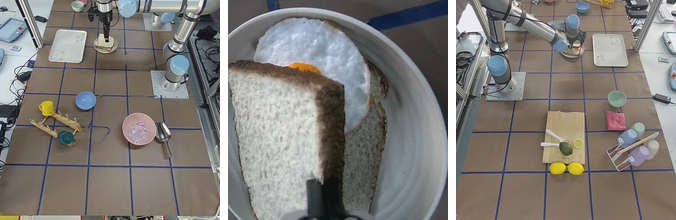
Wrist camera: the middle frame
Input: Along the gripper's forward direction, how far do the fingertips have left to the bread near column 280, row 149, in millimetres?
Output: ~10 millimetres
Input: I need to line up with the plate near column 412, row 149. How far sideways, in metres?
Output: right by 0.068 metres
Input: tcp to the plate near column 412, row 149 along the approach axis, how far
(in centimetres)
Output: ~5.1 centimetres
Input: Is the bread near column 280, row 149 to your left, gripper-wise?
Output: yep
